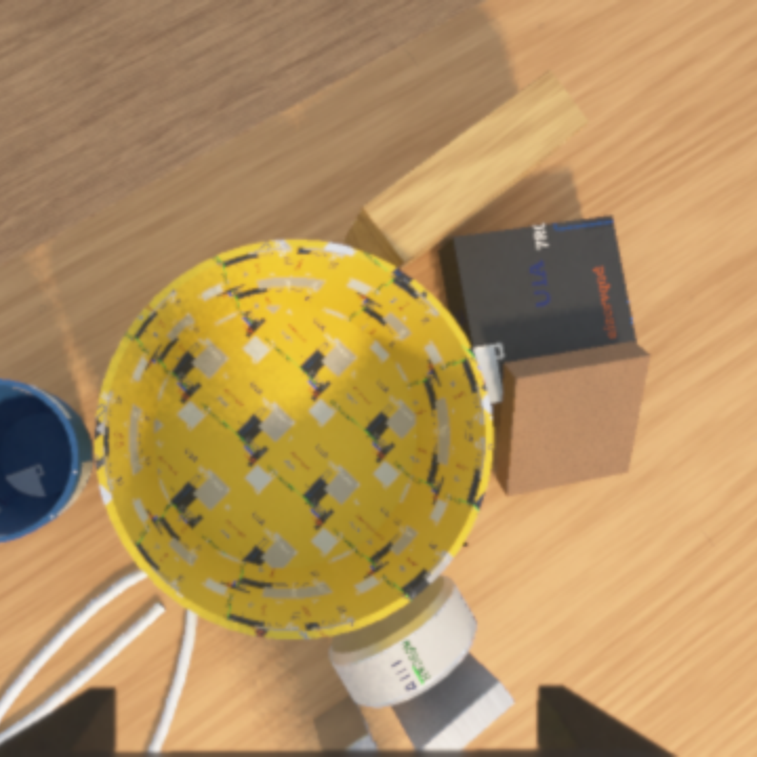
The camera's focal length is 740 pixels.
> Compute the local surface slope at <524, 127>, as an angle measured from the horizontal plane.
0°.
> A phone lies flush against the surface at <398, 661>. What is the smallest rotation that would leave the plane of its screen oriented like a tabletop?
14°.
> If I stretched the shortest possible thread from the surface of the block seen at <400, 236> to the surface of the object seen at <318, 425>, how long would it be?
16 mm.
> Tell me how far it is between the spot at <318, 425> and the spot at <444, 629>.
146 mm.
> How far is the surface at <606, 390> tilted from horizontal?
35°.
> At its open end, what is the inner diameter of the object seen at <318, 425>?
195 mm.
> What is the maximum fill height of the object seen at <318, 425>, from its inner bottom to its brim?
93 mm.
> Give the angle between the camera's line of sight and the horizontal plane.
78°.
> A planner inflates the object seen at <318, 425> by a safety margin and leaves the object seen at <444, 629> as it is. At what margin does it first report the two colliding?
18 mm.
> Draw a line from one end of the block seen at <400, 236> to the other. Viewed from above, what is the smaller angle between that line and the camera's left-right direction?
38°.
